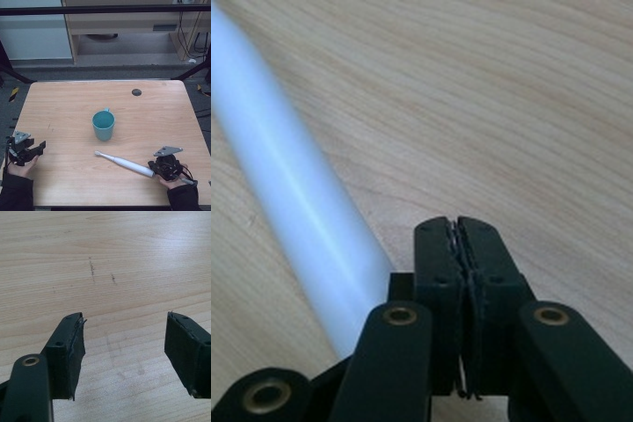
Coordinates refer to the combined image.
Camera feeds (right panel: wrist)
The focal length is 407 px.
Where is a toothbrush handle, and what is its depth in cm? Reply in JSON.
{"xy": [282, 176], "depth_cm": 12.9}
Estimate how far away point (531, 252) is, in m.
0.128
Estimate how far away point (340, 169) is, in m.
0.142
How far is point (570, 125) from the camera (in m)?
0.145
